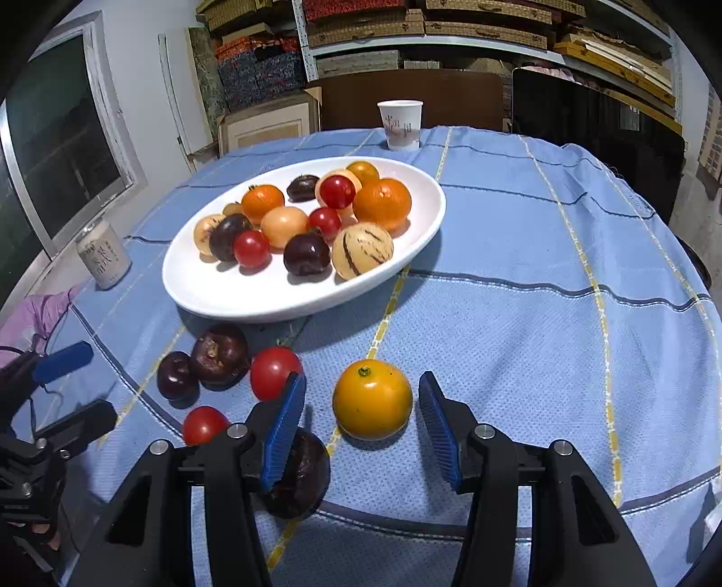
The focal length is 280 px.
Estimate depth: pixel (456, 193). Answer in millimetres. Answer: about 283 mm
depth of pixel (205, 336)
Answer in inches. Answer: about 6 in
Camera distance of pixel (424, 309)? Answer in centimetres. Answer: about 18 cm
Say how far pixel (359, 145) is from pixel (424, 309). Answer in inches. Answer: about 16 in
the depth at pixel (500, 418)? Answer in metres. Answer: about 0.12 m
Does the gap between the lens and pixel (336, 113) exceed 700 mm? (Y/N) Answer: Y
